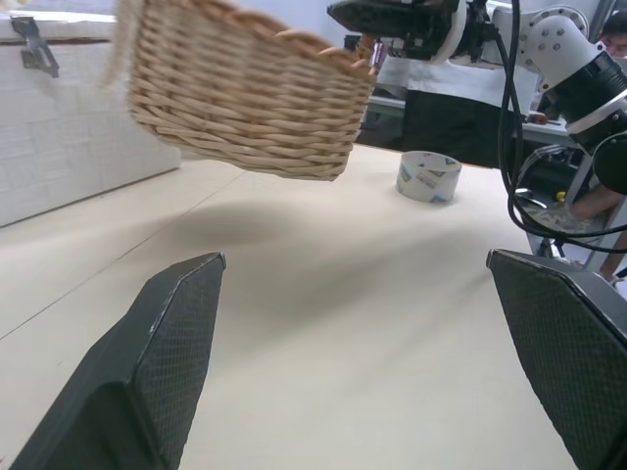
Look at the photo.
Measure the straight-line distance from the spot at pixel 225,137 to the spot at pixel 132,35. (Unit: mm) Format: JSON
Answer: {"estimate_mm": 94}
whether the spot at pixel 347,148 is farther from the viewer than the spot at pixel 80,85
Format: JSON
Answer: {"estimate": false}
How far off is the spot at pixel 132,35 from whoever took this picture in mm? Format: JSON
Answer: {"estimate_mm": 265}
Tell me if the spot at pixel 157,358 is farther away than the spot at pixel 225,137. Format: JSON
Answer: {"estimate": false}
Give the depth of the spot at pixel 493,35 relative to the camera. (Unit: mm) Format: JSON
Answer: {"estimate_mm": 352}
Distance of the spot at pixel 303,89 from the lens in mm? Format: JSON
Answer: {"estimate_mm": 267}
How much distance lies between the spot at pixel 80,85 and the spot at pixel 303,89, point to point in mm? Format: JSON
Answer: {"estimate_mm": 275}
